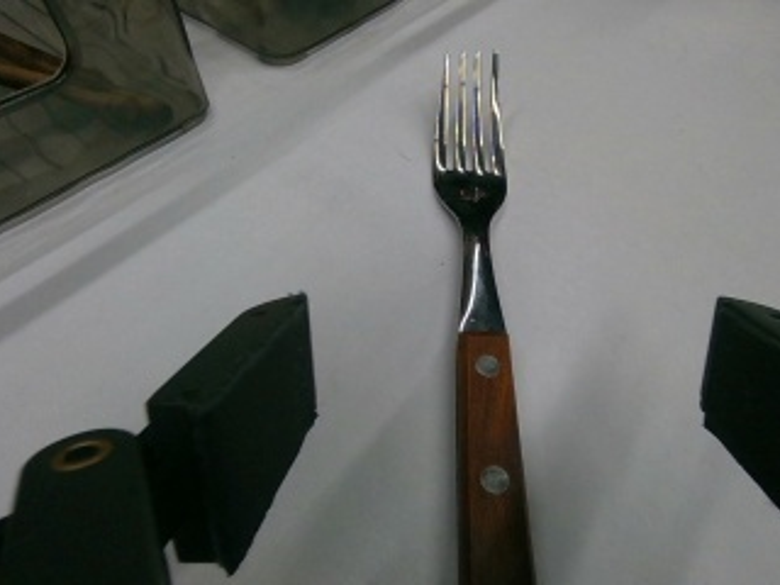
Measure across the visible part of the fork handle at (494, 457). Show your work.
Actual size ≈ 1.3 cm
Endpoints: (459, 458), (520, 457)
Apparent size = sqrt((520 - 459)^2 + (458 - 457)^2) = 61 px
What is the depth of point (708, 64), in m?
0.234
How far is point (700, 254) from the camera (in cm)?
17.0
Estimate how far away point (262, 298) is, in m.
0.143
